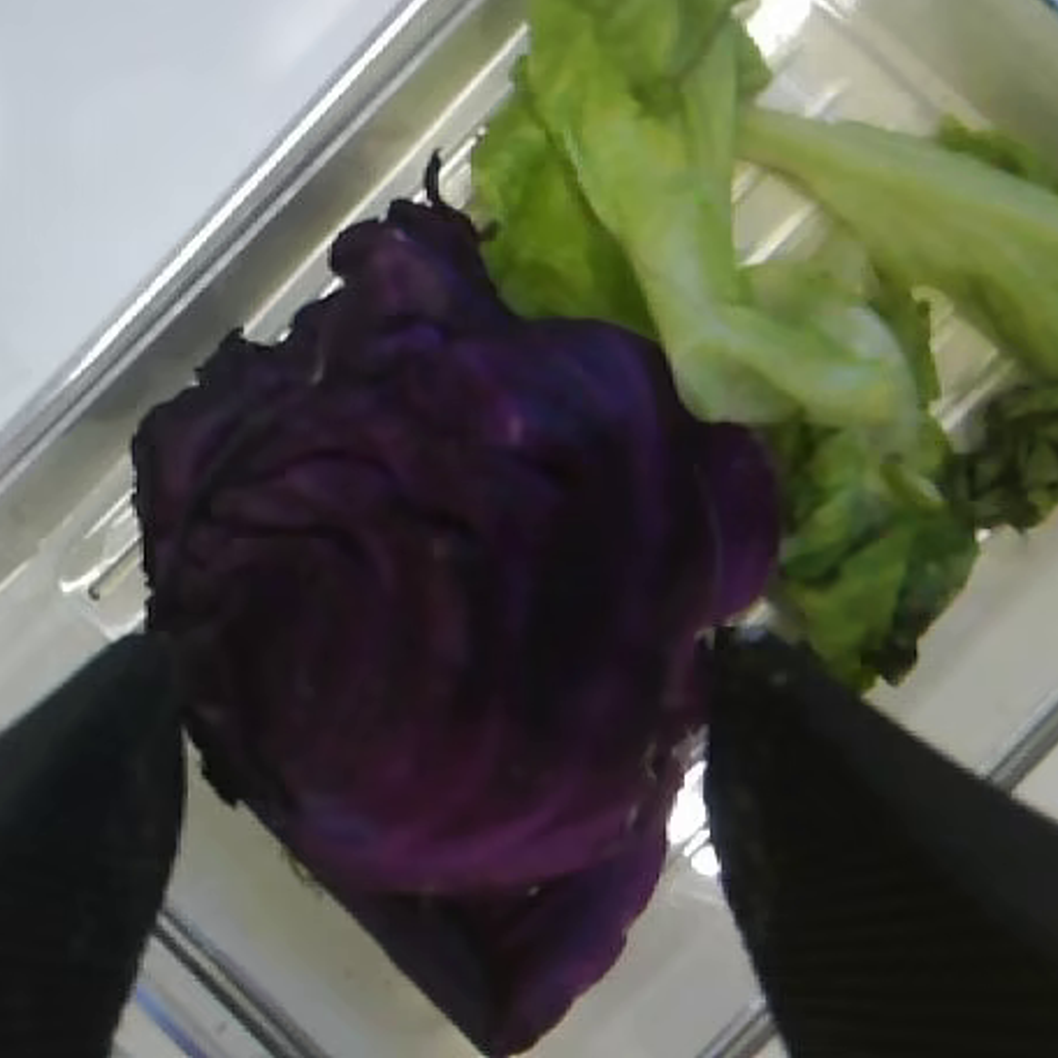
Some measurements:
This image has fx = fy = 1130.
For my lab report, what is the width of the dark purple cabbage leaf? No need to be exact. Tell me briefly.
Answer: Somewhere near 0.10 m.
